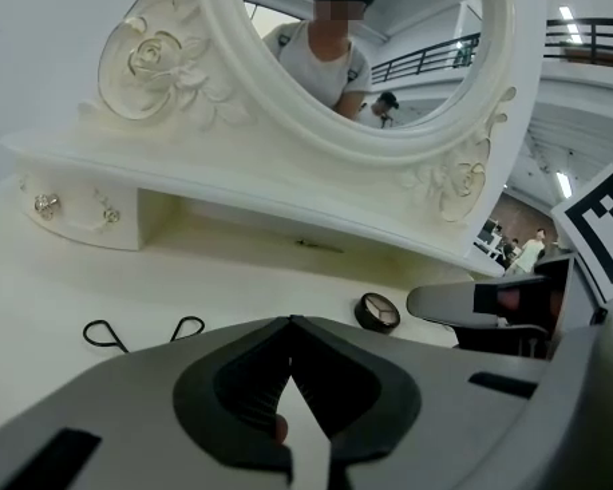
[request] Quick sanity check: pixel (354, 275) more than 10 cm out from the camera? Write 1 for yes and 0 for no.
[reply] 1
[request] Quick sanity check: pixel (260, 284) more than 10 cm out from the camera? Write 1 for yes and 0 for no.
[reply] 1
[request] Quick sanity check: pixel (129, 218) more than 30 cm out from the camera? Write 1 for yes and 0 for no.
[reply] 0
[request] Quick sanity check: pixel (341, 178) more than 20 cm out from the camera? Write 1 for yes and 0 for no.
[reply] 1
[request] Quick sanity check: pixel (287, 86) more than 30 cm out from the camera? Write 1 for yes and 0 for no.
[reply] 0
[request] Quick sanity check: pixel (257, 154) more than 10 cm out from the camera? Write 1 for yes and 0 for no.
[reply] 1
